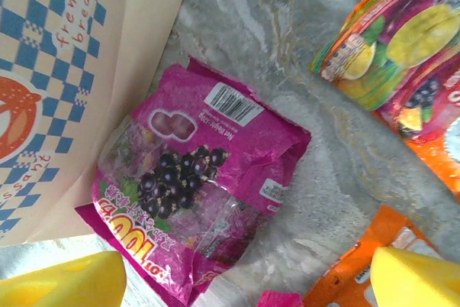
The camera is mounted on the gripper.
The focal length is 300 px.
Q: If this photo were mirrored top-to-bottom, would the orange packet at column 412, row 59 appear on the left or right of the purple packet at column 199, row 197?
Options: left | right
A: right
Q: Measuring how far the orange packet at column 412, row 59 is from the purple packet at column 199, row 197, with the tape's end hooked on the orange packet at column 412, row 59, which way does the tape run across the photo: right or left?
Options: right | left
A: left
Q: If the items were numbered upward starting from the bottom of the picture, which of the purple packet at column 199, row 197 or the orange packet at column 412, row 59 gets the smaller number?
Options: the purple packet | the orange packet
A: the purple packet
